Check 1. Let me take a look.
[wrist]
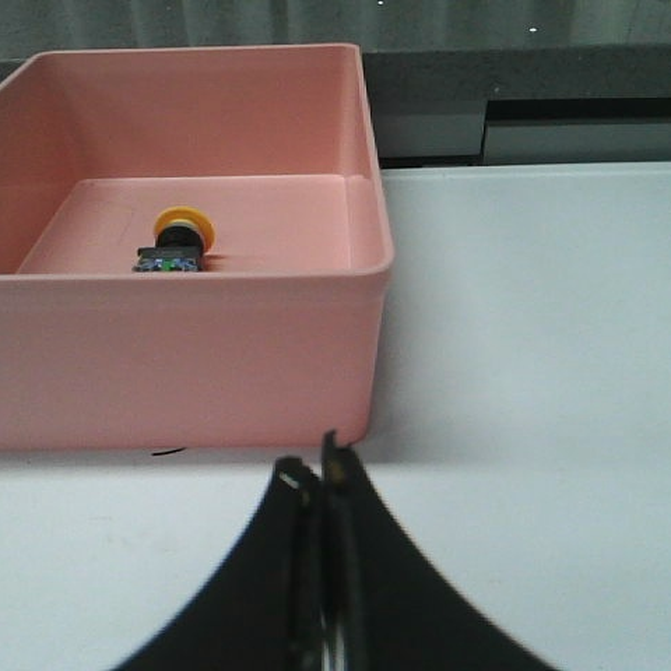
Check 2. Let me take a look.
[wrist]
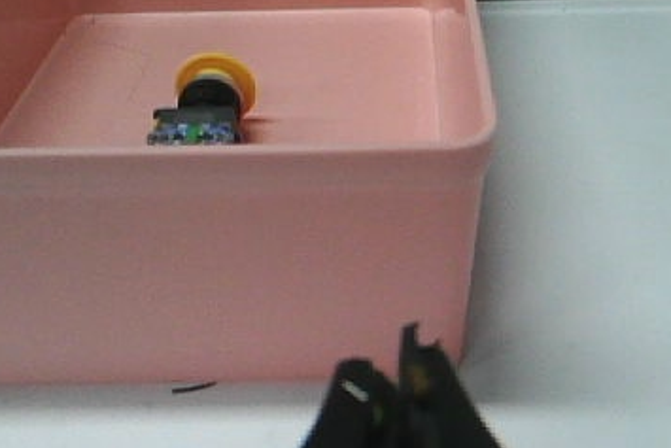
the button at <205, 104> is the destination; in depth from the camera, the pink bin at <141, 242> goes farther
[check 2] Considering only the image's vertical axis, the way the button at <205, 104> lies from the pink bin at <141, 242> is up.
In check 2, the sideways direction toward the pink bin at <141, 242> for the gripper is left.
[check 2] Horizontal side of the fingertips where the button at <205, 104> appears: left
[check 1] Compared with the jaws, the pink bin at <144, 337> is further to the left in the image.
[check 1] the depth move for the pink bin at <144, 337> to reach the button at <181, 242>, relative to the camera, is farther
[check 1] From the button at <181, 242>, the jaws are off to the right as seen in the photo.
